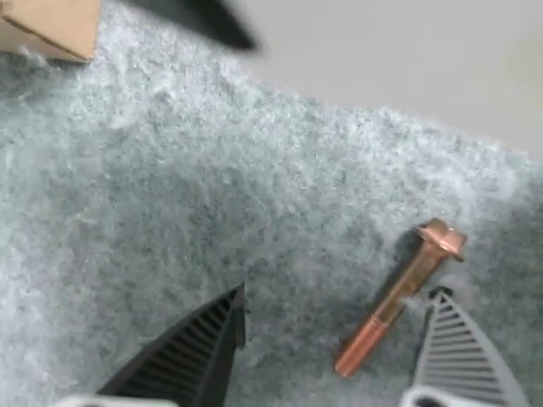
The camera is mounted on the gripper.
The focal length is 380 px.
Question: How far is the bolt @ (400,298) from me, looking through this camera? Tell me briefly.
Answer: The bolt @ (400,298) is at a depth of 134 millimeters.

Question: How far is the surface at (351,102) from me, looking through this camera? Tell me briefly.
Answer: The surface at (351,102) is at a depth of 121 millimeters.

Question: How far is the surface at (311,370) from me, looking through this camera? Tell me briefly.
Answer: The surface at (311,370) is at a depth of 154 millimeters.

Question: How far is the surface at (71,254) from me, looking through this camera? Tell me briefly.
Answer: The surface at (71,254) is at a depth of 151 millimeters.

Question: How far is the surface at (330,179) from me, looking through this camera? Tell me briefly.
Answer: The surface at (330,179) is at a depth of 129 millimeters.

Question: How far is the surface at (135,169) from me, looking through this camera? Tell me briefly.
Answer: The surface at (135,169) is at a depth of 136 millimeters.

